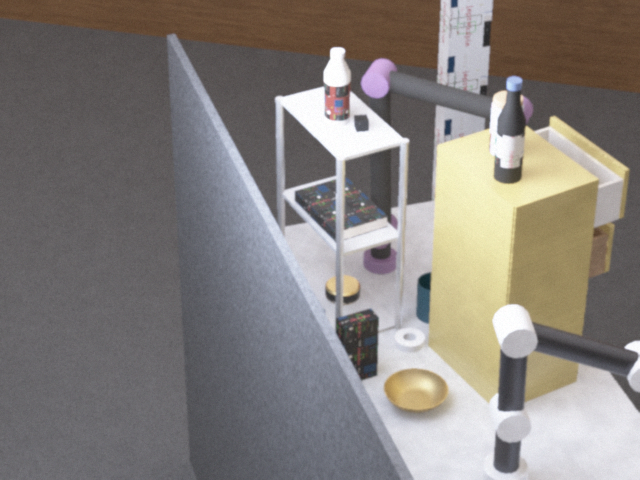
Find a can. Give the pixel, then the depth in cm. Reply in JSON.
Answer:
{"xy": [348, 292], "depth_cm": 407.9}

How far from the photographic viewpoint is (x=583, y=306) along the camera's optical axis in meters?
3.747

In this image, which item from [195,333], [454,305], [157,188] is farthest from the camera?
[157,188]

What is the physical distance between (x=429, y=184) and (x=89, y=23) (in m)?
1.781

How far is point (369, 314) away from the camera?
12.463 feet

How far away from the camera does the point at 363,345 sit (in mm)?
3815

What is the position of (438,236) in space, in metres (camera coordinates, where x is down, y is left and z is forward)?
(-0.008, -0.265, 3.785)

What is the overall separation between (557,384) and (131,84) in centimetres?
312.7

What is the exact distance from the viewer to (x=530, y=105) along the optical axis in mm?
3923

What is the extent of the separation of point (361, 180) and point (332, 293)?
75.68 inches

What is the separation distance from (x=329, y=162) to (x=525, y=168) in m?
2.507

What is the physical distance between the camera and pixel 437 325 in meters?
3.909

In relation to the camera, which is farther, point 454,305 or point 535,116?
point 535,116

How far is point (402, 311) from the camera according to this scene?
400.9 cm

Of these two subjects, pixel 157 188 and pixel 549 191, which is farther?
pixel 157 188

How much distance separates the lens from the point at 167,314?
5.315 m

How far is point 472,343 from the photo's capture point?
12.432ft

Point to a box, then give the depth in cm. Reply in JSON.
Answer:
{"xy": [360, 341], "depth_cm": 380.4}

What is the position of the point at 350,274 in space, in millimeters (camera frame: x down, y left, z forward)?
(86, -76, 4202)
